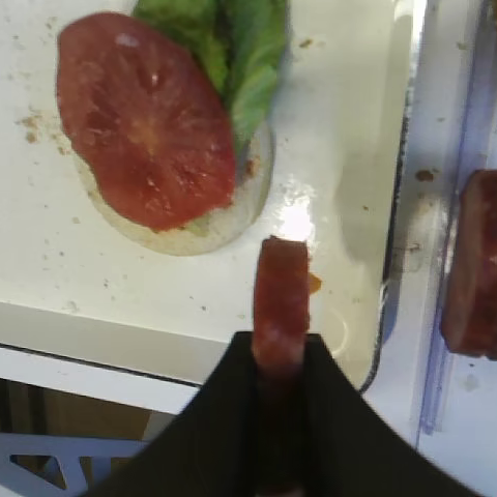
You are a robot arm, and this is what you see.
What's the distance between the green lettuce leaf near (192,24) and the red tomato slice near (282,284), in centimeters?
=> Roughly 11.9 cm.
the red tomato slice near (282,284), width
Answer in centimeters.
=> Somewhere near 1.1 cm.
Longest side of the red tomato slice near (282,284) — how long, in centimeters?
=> close to 2.9 cm
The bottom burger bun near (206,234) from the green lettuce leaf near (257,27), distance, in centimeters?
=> Best guess: 8.5 cm.
